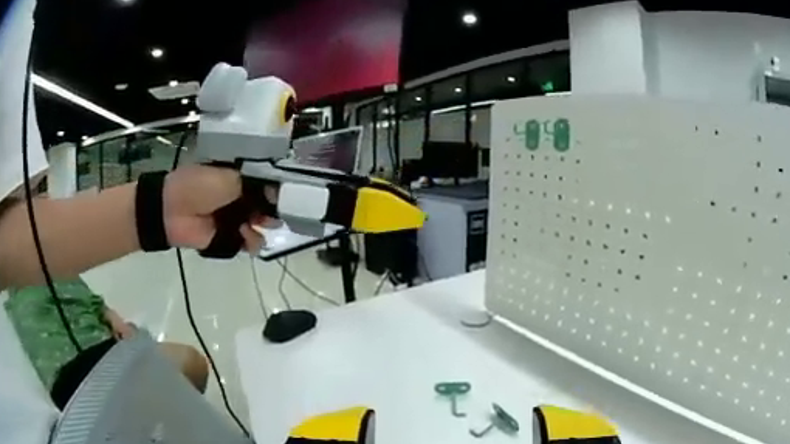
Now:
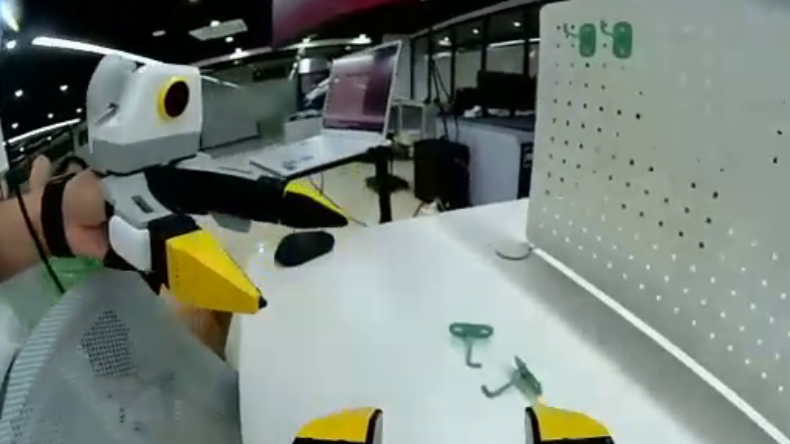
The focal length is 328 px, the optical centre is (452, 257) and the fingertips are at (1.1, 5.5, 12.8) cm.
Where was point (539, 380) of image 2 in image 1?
[516, 419]
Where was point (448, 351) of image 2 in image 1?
[435, 406]
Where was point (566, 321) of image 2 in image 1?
[530, 372]
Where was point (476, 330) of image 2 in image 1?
[456, 387]
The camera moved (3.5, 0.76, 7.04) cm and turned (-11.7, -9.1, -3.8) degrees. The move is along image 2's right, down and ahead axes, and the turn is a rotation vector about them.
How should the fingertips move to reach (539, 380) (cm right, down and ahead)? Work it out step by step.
In image 1: (516, 419)
Lens distortion: too large to triangulate
Depth by eye ≈ 27.8 cm
Right of the camera ≈ 7.9 cm
Down from the camera ≈ 11.3 cm
From the fingertips = (right, down, depth) - fingertips = (7.9, 11.3, 27.8) - (1.1, 5.5, 12.8) = (6.8, 5.8, 15.0) cm
Between the fingers? no
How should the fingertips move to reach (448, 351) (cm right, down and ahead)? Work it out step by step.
In image 1: (435, 406)
Lens distortion: too large to triangulate
Depth by eye ≈ 31.3 cm
Right of the camera ≈ -0.4 cm
Down from the camera ≈ 9.3 cm
From the fingertips = (right, down, depth) - fingertips = (-0.4, 9.3, 31.3) - (1.1, 5.5, 12.8) = (-1.5, 3.8, 18.5) cm
Between the fingers? no
